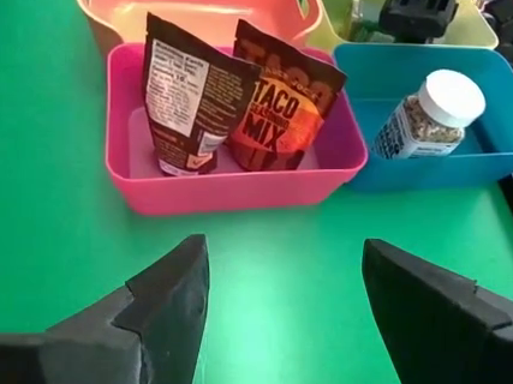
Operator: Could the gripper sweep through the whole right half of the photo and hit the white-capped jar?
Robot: Yes
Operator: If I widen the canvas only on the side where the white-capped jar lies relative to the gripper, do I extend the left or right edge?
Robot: Right
